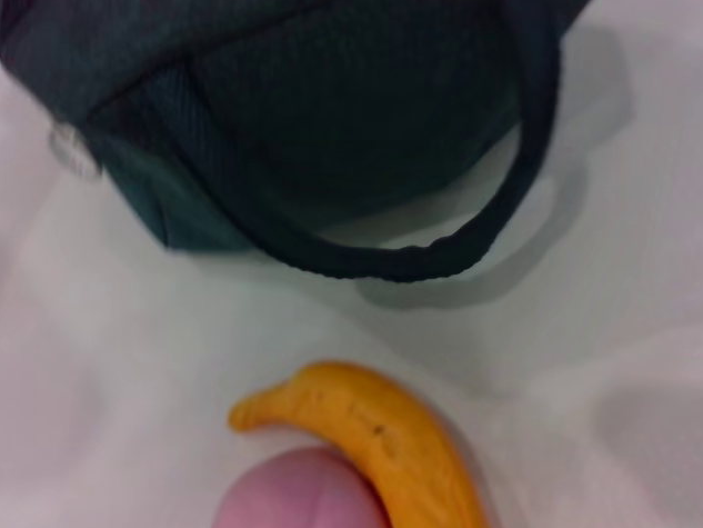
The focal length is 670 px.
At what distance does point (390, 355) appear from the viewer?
1.047 feet

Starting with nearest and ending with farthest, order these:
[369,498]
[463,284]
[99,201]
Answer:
[369,498], [463,284], [99,201]

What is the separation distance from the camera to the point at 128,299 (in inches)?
14.73

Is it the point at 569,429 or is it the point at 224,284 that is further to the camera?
the point at 224,284

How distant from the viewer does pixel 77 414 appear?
1.122 feet

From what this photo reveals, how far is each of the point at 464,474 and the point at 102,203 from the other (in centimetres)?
27.8

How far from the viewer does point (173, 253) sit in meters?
0.38

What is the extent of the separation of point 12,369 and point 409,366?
0.21m

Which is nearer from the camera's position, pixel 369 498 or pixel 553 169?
pixel 369 498

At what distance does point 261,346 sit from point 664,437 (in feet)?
0.61

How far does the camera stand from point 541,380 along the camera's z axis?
296 millimetres

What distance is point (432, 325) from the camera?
32.2 cm

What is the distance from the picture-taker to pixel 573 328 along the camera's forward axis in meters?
0.30

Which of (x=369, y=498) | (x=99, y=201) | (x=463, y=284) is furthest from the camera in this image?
(x=99, y=201)

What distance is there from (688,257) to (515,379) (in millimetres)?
99

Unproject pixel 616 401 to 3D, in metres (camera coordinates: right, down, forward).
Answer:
(0.112, 0.058, 0.284)

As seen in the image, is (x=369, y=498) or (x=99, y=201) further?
(x=99, y=201)

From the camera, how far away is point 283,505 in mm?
246

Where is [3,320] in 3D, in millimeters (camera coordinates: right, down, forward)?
(-194, 32, 381)

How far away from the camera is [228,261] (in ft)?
1.23

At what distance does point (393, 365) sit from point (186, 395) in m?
0.10

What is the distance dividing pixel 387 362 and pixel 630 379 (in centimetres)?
10.7

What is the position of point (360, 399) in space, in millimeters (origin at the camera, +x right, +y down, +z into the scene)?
(4, 55, 270)
